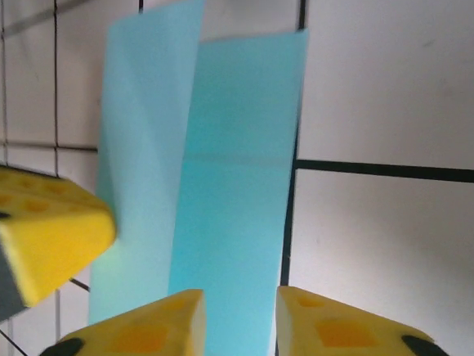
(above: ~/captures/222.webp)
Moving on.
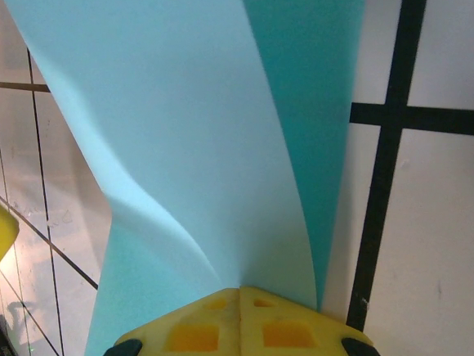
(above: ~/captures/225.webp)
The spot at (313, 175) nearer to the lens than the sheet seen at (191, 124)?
yep
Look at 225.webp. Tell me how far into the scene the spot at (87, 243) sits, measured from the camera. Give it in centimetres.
16.7 cm
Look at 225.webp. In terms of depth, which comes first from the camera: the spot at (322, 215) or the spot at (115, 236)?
the spot at (322, 215)
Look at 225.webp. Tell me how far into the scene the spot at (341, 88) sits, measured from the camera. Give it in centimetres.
6.5 cm
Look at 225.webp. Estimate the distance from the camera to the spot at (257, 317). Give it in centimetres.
7.1 cm
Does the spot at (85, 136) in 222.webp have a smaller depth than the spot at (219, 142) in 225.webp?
nope
